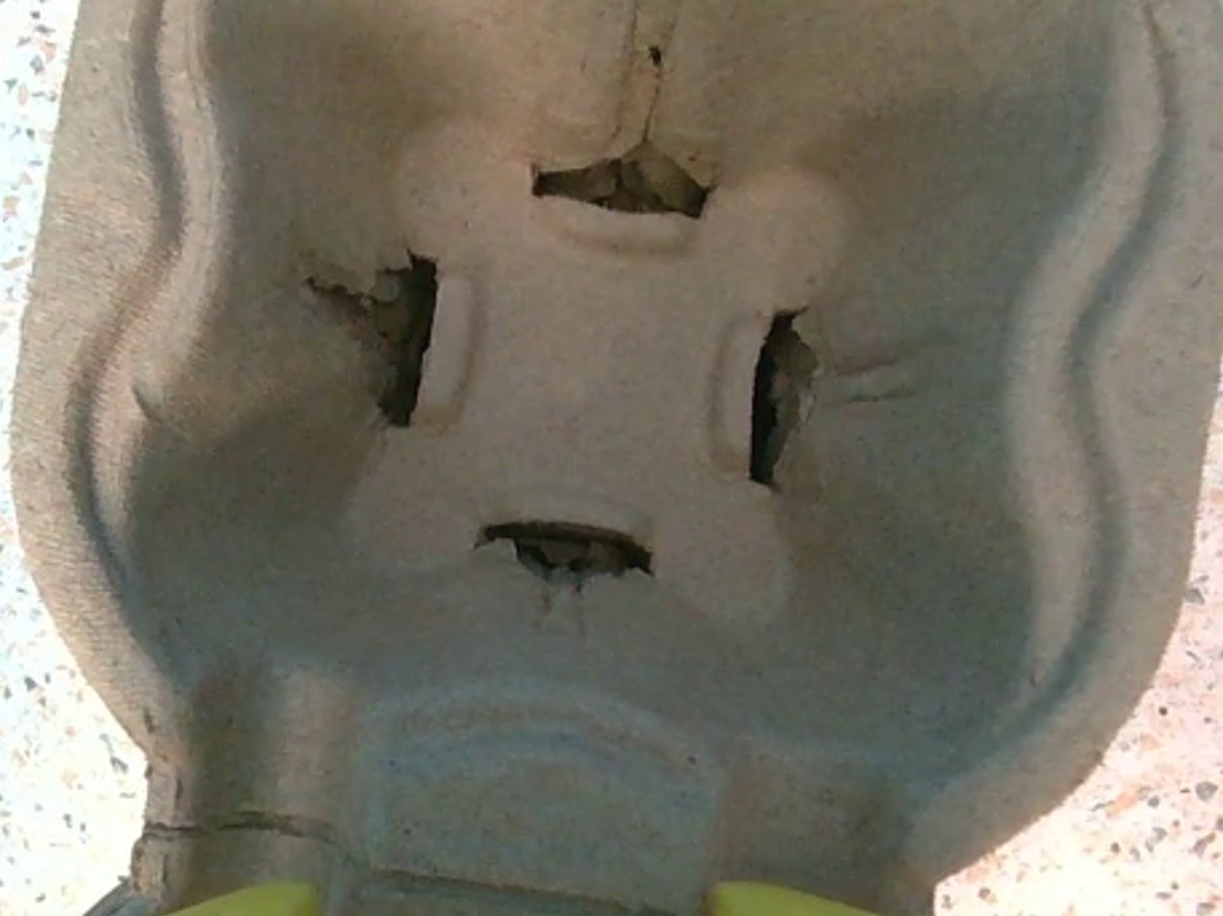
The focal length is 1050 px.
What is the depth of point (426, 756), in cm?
9.0
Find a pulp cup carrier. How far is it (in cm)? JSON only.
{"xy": [630, 427], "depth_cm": 12.8}
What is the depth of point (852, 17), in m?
0.102
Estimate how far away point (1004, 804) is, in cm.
8.8
